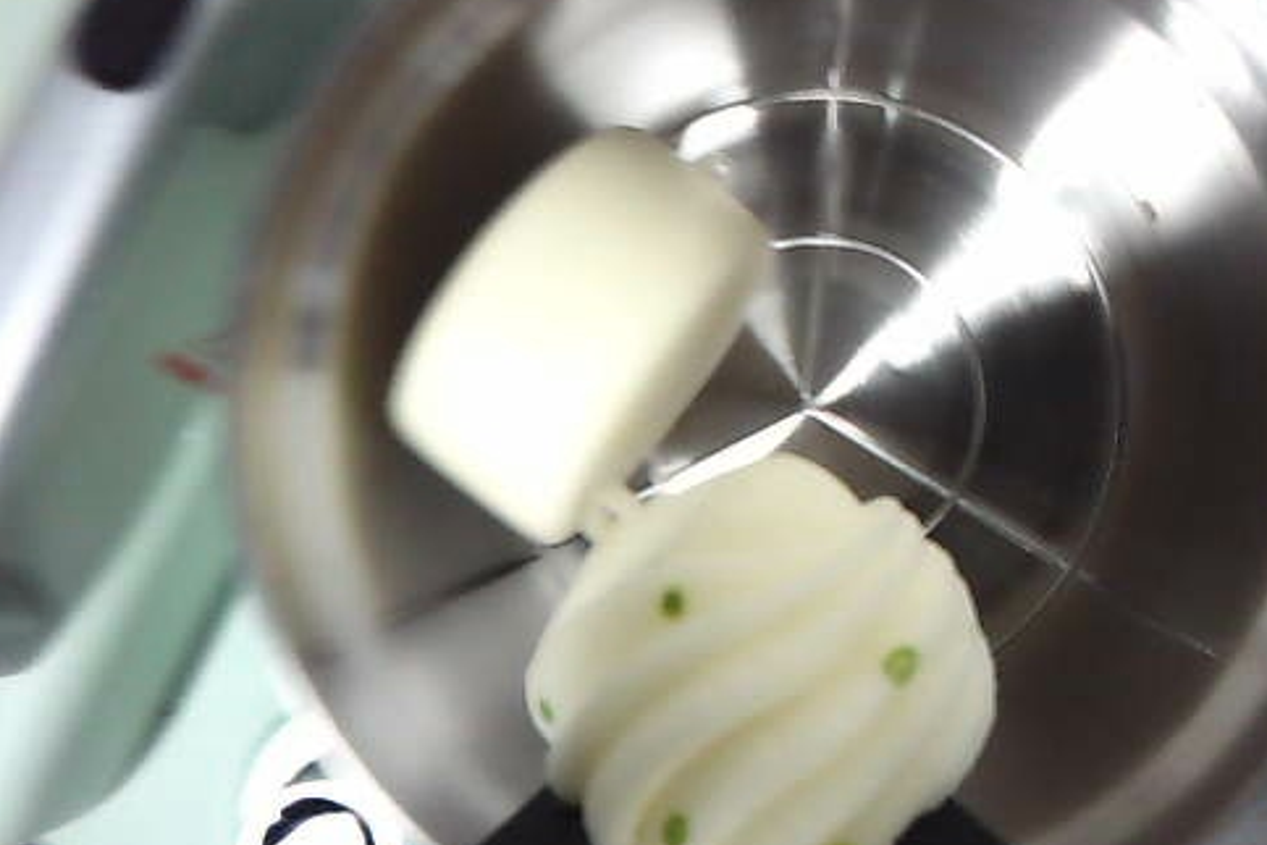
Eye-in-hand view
- For a 30 millimetres opening, is the smooth bun at (578, 324) narrow enough? (Y/N)
= N.
- Compute the real length of the smooth bun at (578, 324). [millimeters] Digits only.
= 61
- Need to know the nearer one: the smooth bun at (578, 324) or the ridged bun at (767, 728).
= ridged bun
